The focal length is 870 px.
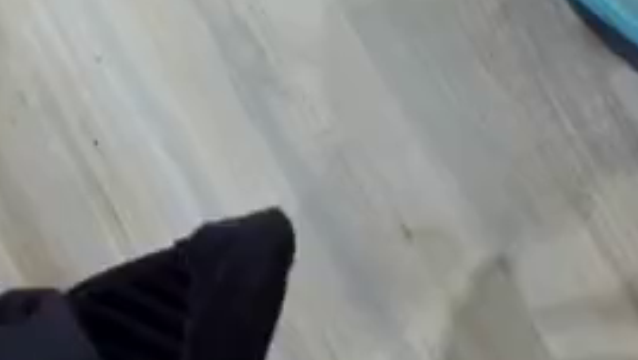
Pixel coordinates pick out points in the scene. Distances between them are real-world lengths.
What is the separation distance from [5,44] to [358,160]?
0.208m

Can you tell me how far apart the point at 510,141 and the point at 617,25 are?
0.349ft

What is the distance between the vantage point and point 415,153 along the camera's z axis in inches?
16.61

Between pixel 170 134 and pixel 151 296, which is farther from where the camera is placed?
pixel 170 134

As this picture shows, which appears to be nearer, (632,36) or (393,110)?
(632,36)

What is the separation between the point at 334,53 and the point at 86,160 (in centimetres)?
14.4

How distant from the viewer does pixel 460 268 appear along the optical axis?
16.21 inches

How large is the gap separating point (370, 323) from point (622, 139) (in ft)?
0.491

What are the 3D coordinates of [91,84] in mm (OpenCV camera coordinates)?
(-116, -50, 486)

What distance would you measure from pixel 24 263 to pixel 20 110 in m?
0.081

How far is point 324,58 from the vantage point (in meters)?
0.441

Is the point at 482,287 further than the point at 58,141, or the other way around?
the point at 58,141

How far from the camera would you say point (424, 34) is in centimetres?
42.3

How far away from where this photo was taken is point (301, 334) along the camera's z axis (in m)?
0.439

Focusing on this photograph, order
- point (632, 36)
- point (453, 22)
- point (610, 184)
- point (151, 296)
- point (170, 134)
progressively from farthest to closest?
point (170, 134)
point (453, 22)
point (610, 184)
point (632, 36)
point (151, 296)

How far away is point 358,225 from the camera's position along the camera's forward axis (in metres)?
0.431

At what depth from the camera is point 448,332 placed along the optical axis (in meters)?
0.412

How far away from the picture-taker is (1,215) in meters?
0.502

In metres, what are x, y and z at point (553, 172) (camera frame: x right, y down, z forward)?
(0.109, -0.003, 0.397)

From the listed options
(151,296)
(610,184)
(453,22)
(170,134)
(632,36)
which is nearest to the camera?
(151,296)

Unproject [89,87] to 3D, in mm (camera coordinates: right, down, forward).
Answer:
(-117, -49, 487)

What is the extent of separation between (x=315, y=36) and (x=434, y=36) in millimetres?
61

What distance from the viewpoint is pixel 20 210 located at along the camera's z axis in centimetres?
49.8
